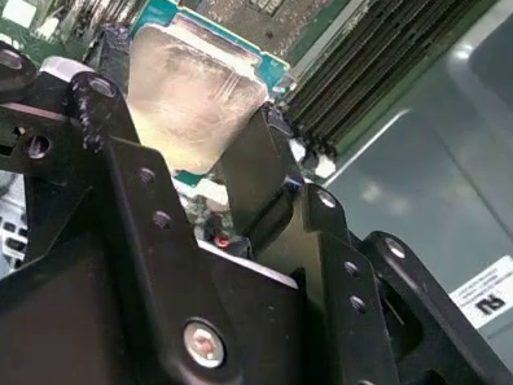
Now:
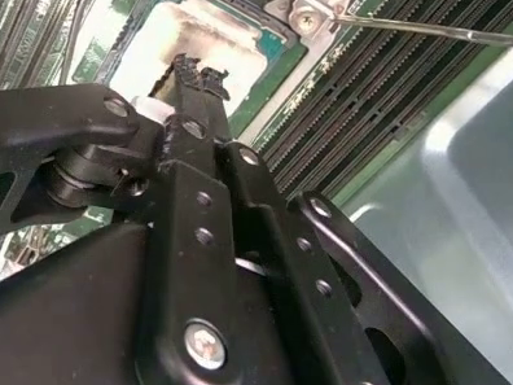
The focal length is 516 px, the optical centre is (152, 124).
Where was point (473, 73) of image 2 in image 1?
[488, 3]
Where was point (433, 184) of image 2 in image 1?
[458, 87]
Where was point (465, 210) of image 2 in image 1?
[484, 100]
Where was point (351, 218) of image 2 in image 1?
[389, 122]
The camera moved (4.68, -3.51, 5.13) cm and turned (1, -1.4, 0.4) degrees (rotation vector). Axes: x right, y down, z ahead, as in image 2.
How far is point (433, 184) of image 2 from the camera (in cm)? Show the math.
Match in image 1: (458, 87)
Lens distortion: small
Corrected for the turn = (458, 87) rotated by (-1, 1.4, -0.4) degrees = (475, 93)
Shift in y = 93 − 184 = -91 px
Pixels from centre = 93 − 124 = -31 px
Depth = (focal length × move down − pixels from centre × move ahead) / shift = (516 × (-3.51) − (-31) × 5.13) / (-91) = (-1811.16 − (-159.03)) / (-91) = -1652.13 / (-91) = 18.2 cm
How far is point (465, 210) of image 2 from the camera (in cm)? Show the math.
Match in image 1: (484, 100)
Lens distortion: small
Corrected for the turn = (484, 100) rotated by (-1, 1.4, -0.4) degrees = (502, 106)
Shift in y = 106 − 210 = -104 px
Pixels from centre = 106 − 124 = -18 px
Depth = (focal length × move down − pixels from centre × move ahead) / shift = (516 × (-3.51) − (-18) × 5.13) / (-104) = (-1811.16 − (-92.34)) / (-104) = -1718.82 / (-104) = 16.5 cm
